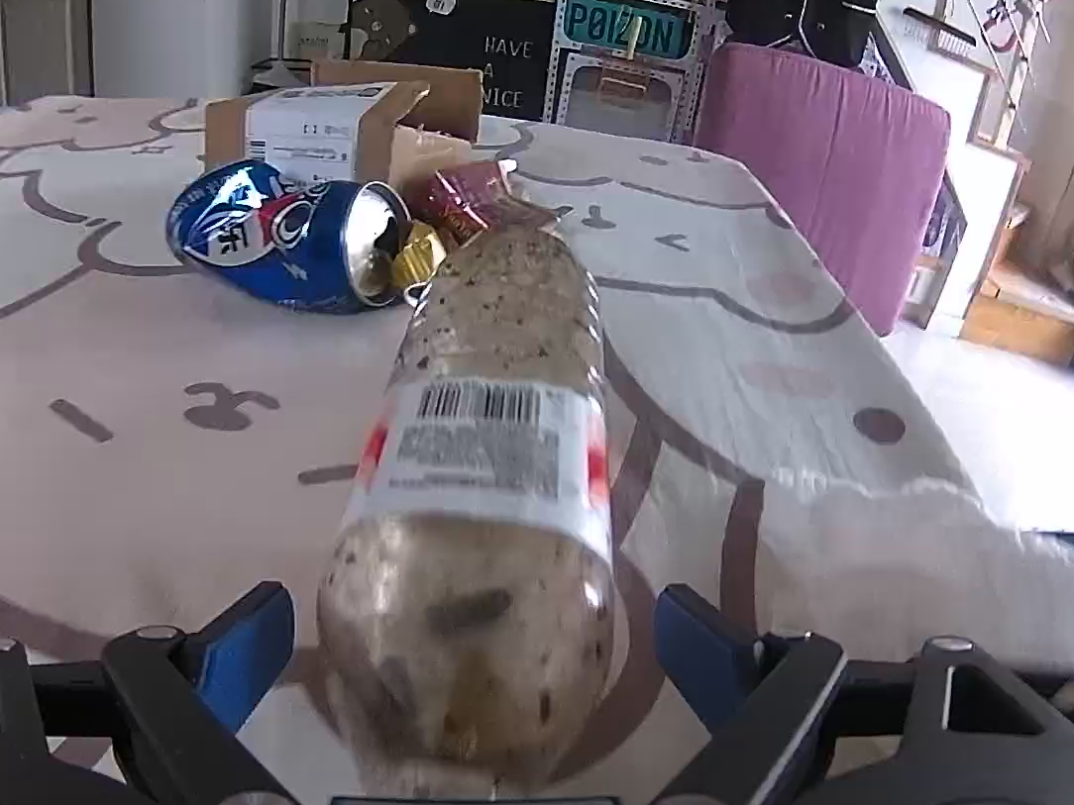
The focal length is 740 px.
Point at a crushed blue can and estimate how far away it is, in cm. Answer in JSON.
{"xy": [296, 245], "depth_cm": 29.0}
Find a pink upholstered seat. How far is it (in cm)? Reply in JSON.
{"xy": [847, 150], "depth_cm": 171.4}
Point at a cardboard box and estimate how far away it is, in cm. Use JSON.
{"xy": [451, 111], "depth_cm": 38.4}
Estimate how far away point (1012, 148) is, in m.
1.819
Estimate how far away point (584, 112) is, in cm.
193.5
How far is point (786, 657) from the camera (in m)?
0.093
